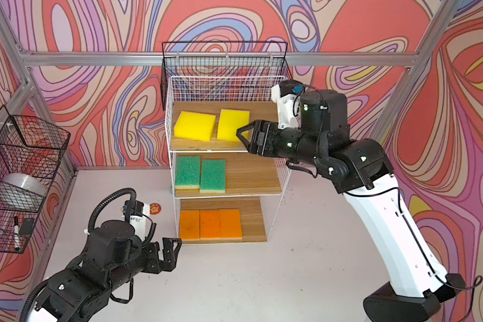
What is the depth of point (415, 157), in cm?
93.6
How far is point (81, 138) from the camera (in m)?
1.168
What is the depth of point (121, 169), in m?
1.273
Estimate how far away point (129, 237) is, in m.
0.497
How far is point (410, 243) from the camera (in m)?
0.440
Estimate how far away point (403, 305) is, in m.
0.445
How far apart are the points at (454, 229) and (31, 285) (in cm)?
123.3
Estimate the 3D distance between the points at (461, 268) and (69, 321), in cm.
93.0
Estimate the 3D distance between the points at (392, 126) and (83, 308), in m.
1.151
